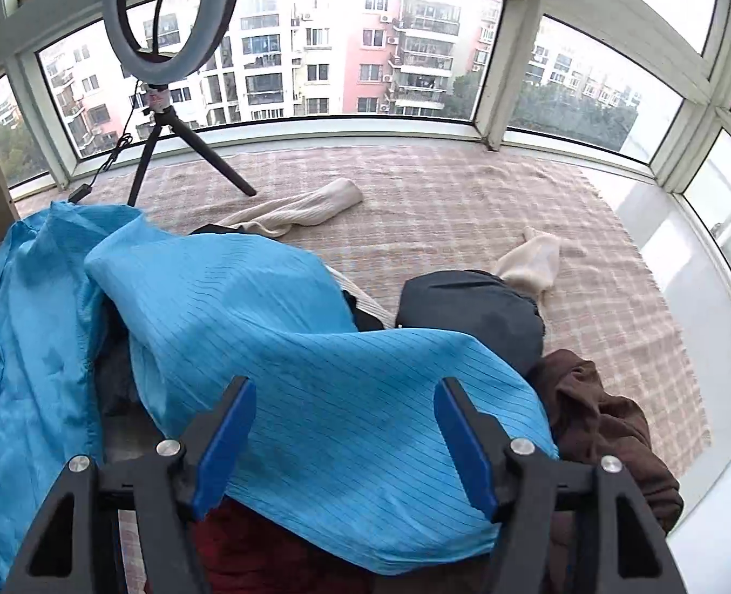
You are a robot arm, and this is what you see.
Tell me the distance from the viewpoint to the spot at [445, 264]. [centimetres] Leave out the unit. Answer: 38.8
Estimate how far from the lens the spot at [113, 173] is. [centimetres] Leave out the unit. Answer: 46.7
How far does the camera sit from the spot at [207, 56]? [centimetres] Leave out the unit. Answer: 25.2
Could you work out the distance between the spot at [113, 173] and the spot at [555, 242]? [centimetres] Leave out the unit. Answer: 76.4
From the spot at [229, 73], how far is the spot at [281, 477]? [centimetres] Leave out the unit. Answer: 58.5
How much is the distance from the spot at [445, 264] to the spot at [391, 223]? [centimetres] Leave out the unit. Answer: 8.8
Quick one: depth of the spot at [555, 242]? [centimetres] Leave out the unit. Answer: 42.1
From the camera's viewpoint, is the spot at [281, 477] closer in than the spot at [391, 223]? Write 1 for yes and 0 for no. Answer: 1
